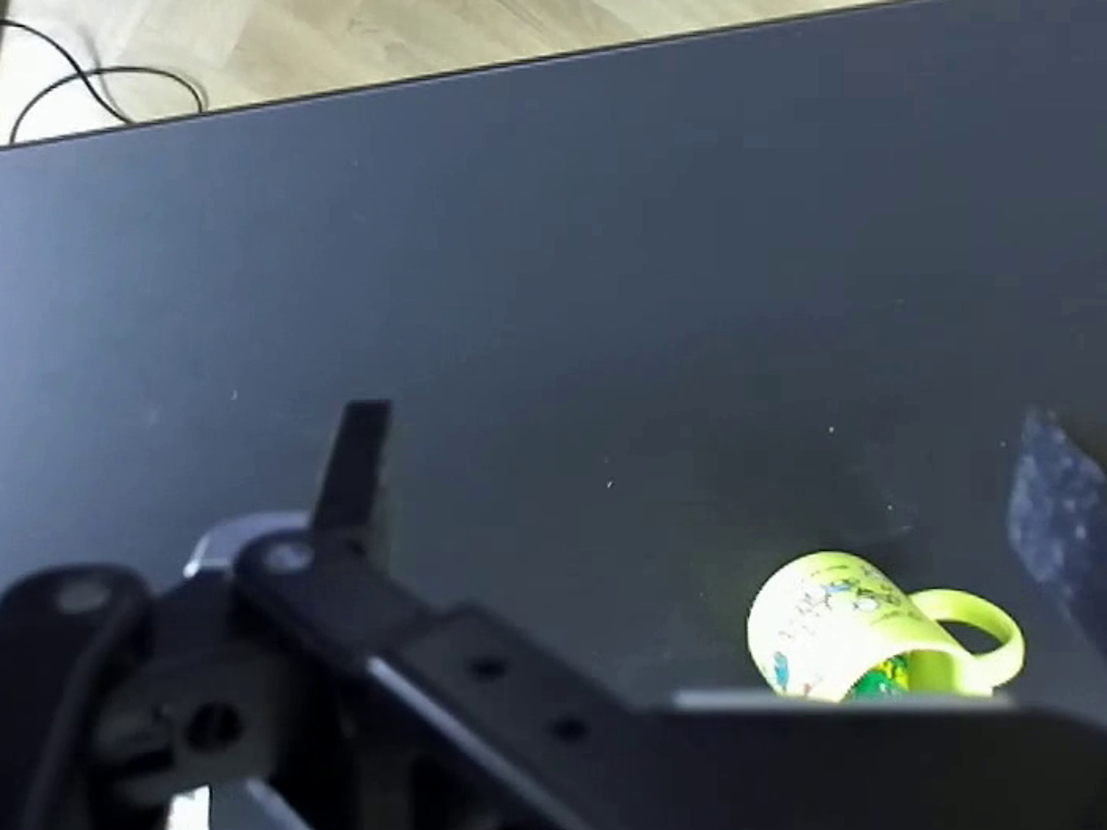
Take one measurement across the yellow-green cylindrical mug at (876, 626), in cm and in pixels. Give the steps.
True size ≈ 13.3 cm
Edge pixels: (747, 626), (1019, 626)
Apparent size = 1019 − 747 = 272 px
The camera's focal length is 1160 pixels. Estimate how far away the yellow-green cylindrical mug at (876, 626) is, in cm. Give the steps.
Distance from the camera = focal length × true size ÷ apparent size = 1160 × 13.3 ÷ 272 = 56.7 cm
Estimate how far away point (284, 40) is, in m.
1.256
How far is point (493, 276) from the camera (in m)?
0.550
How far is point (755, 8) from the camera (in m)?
1.334
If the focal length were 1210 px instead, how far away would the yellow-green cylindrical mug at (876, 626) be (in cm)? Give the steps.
Distance from the camera = focal length × true size ÷ apparent size = 1210 × 13.3 ÷ 272 = 59.2 cm
